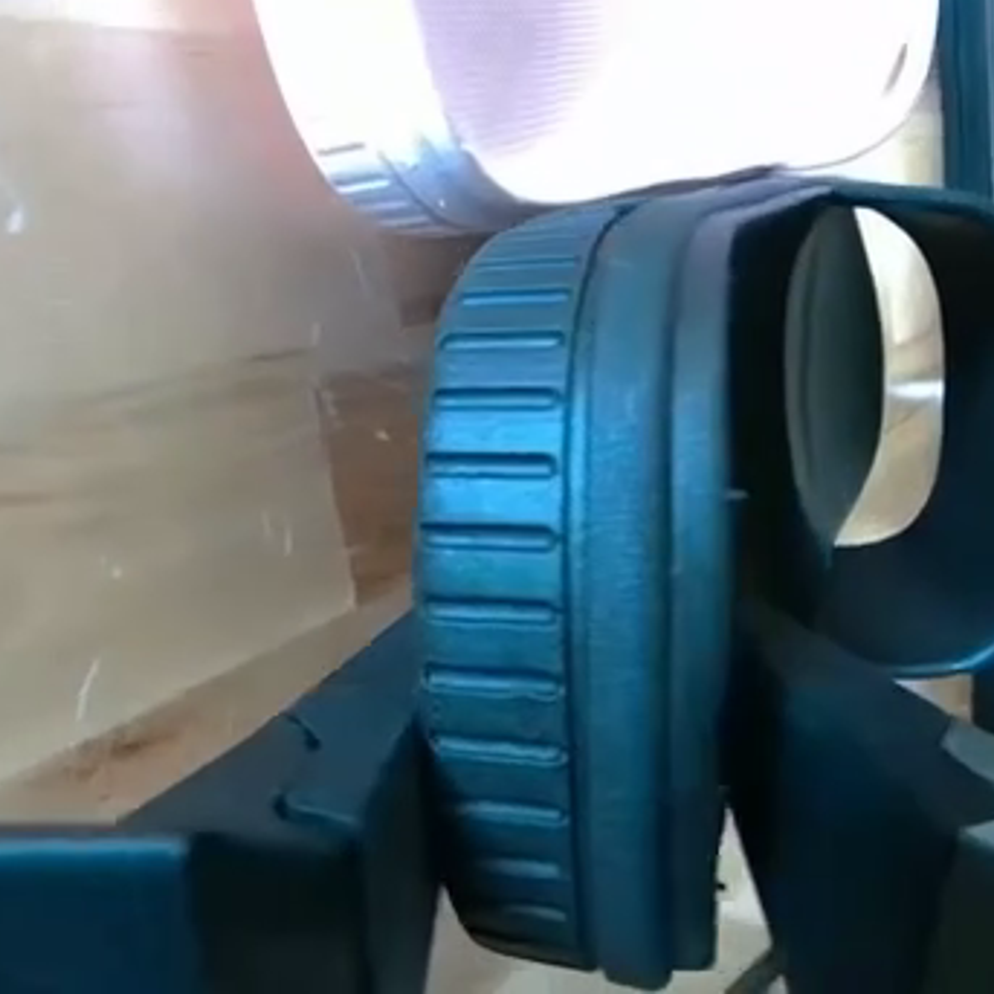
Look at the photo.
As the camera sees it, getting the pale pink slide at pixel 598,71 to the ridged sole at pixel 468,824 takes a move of 1.9 cm to the left, 10.4 cm down and 8.6 cm back.
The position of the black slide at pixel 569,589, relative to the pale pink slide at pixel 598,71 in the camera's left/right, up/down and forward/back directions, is 1.0 cm to the left, 8.3 cm down and 8.9 cm back.
